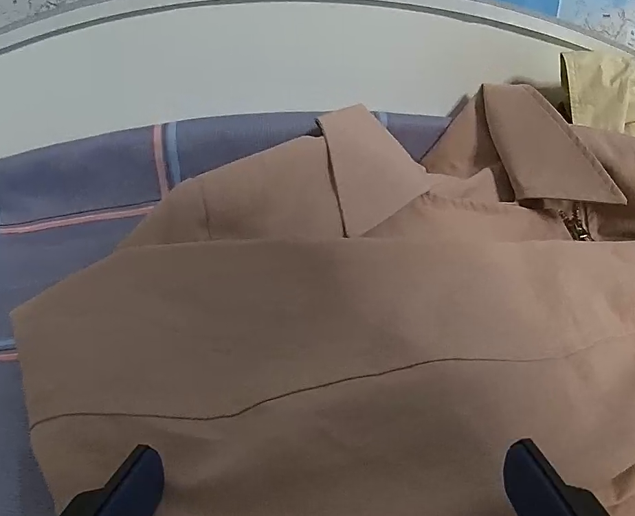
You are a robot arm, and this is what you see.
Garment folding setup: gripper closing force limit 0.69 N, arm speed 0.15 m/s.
Which one is less deep in the scene, the point at (608, 86) or the point at (323, 481)?

point at (323, 481)

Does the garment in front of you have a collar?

Yes, it has a collar.

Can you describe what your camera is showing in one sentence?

A brownish-pink collared garment lies on a blue-purple cloth with pink and light-blue stripes, on a pale surface, with two dark gripper tips at the bottom of the view.

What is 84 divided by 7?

It's 12.

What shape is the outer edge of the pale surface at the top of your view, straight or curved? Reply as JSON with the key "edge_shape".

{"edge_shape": "curved"}

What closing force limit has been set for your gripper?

The gripper closing force limit is 0.69 N.

Which has the larger depth value, the metal zipper at (578, 223) or the dusty-pink jacket at (330, 350)?

metal zipper

